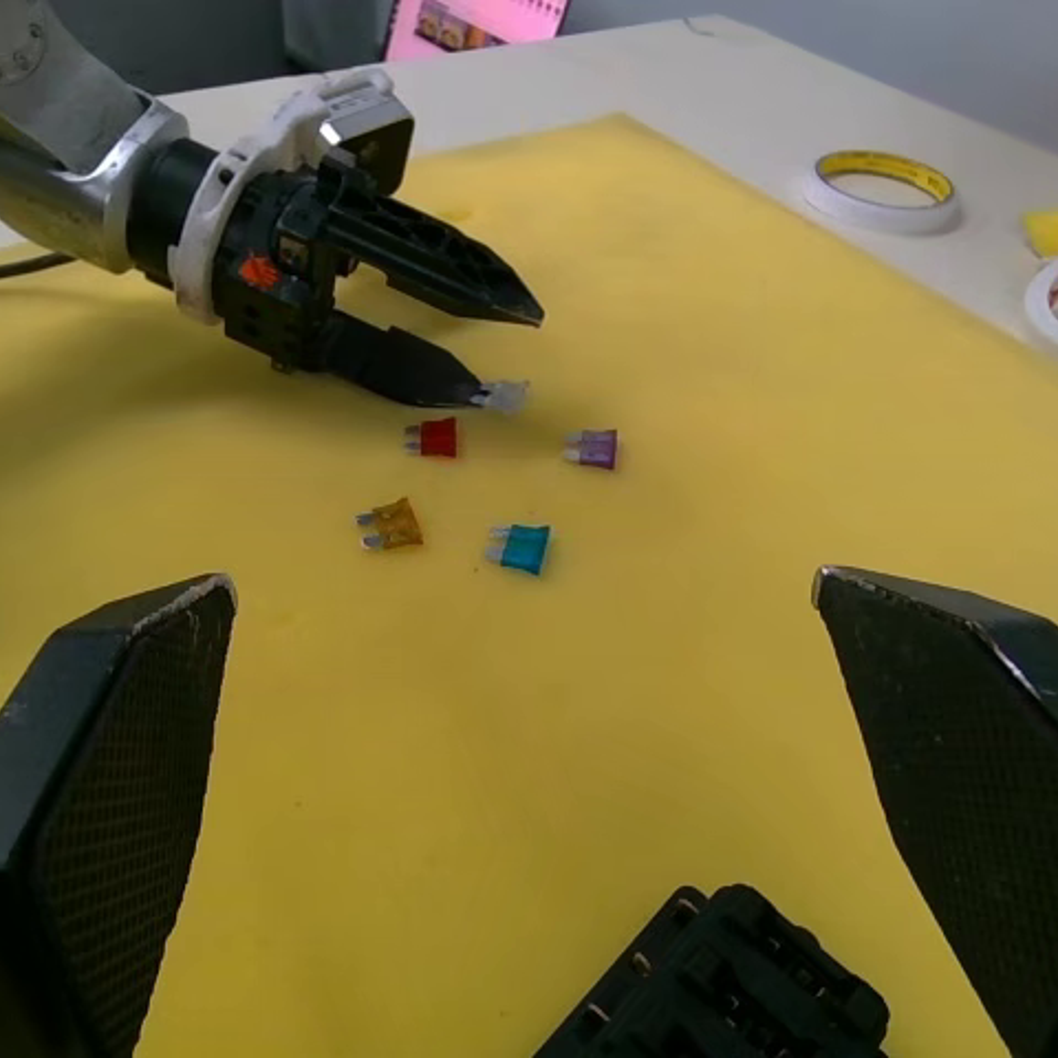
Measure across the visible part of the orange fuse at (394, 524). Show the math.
Physical size ≈ 1.7 cm
Edges: (364, 531), (416, 520)
Apparent size = √((416 − 364)² + (531 − 520)²) = 53 px
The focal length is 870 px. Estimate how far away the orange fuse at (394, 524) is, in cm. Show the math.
Distance = focal length × physical size ÷ apparent size = 870 × 1.7 ÷ 53 = 27.9 cm
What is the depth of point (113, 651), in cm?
7.2
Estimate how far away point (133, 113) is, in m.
0.299
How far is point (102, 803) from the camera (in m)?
0.066
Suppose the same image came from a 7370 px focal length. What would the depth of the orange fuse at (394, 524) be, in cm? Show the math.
Distance = focal length × physical size ÷ apparent size = 7370 × 1.7 ÷ 53 = 236.4 cm
